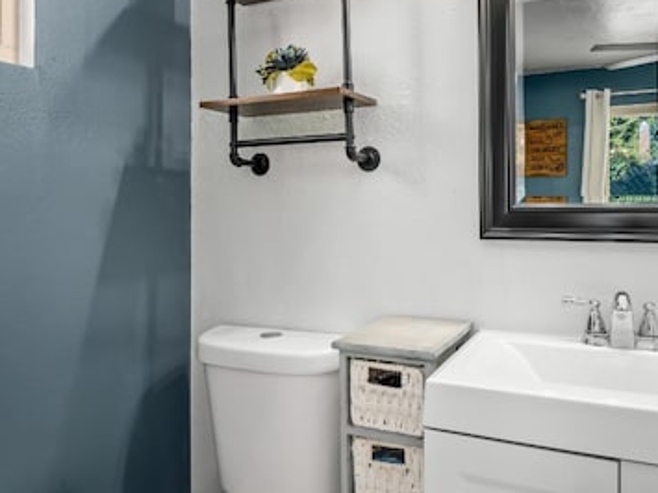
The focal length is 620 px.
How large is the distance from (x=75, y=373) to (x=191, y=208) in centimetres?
59

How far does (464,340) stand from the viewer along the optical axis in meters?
1.46

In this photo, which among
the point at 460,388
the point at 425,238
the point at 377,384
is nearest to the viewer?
the point at 460,388

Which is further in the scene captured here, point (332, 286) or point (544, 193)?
point (332, 286)

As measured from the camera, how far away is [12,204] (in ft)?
4.49

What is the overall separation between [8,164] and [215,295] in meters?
0.71

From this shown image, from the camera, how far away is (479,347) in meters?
1.34

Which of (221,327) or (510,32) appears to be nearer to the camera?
(510,32)

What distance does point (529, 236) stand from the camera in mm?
1421

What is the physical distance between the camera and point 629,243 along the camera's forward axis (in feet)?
4.40

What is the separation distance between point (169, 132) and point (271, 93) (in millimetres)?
391

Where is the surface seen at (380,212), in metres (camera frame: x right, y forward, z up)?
(0.14, 1.62, 0.09)

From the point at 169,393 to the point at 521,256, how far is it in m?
1.08

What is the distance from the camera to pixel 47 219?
1448 mm

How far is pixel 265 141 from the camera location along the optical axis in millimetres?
1667

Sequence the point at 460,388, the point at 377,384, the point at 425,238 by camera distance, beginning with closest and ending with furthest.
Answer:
the point at 460,388
the point at 377,384
the point at 425,238

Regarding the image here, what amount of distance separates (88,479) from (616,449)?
4.05ft

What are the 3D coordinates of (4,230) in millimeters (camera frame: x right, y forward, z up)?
(-692, 1352, 37)

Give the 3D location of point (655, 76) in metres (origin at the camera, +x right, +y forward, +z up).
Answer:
(0.71, 1.30, 0.37)

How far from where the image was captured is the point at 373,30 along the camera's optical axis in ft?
5.23

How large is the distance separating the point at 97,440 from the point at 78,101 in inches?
33.3

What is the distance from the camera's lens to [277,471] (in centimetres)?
155
